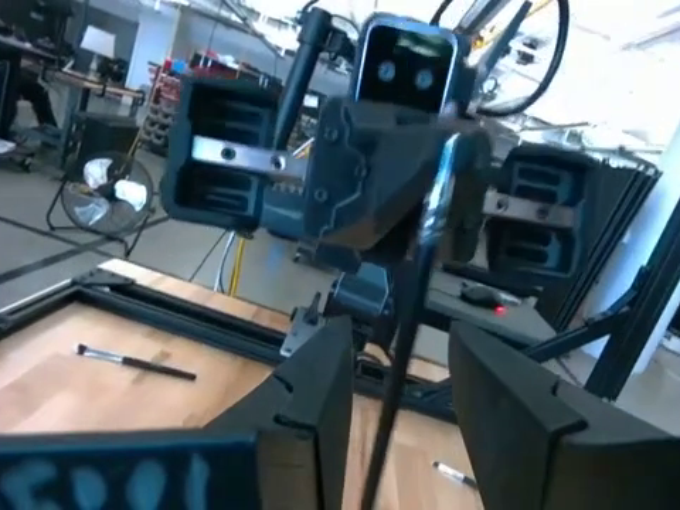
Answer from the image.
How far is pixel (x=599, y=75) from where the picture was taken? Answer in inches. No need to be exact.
158 in
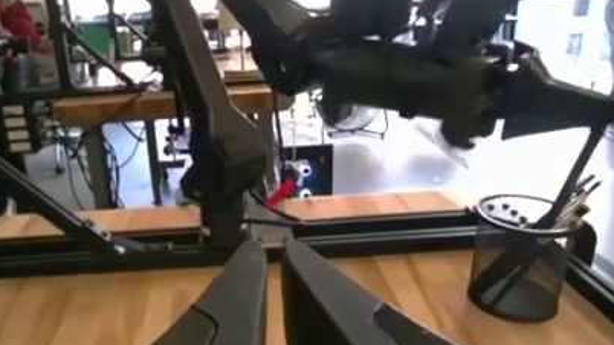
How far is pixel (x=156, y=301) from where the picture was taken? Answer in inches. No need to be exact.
21 in
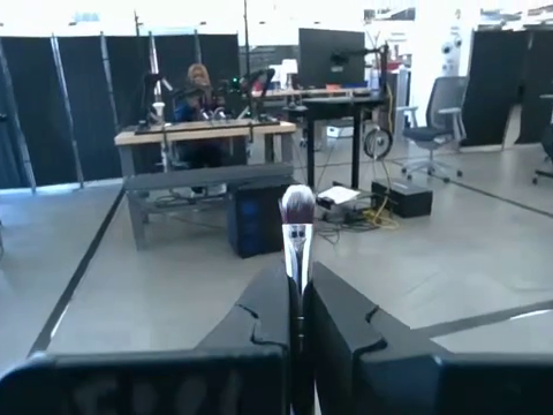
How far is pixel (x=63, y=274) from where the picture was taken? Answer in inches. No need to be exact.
91 in
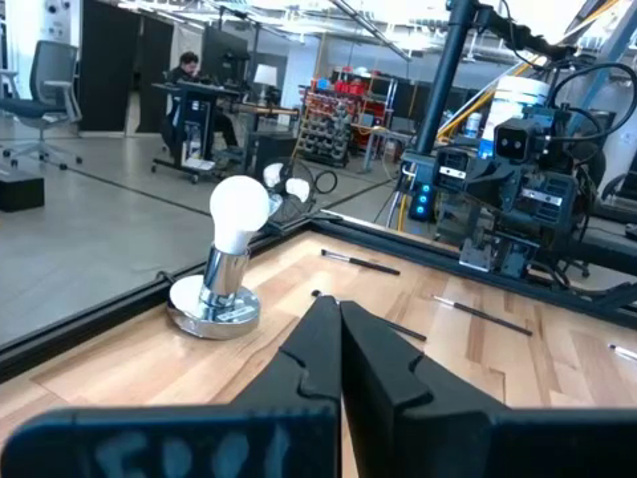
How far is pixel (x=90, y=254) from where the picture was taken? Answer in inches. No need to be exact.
77 in
